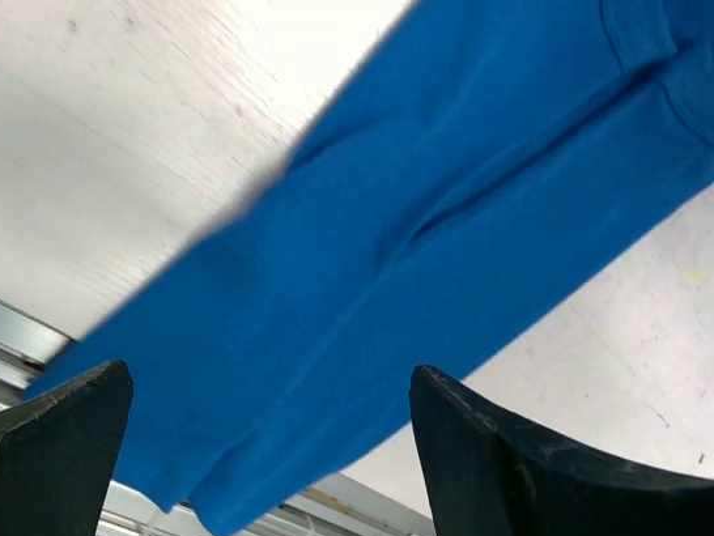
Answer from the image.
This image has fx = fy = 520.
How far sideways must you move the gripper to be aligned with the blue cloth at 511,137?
Roughly 11.6 centimetres right.
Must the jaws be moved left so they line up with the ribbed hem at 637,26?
no
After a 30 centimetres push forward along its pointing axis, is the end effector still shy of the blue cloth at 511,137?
no
